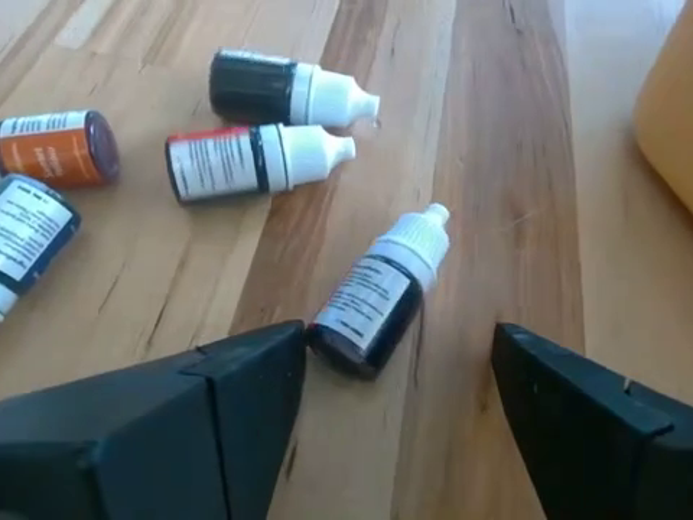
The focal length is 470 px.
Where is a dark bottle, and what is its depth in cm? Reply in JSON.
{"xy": [357, 330], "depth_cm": 9.8}
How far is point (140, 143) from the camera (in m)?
0.137
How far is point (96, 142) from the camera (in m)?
0.118
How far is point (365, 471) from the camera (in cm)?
10.0
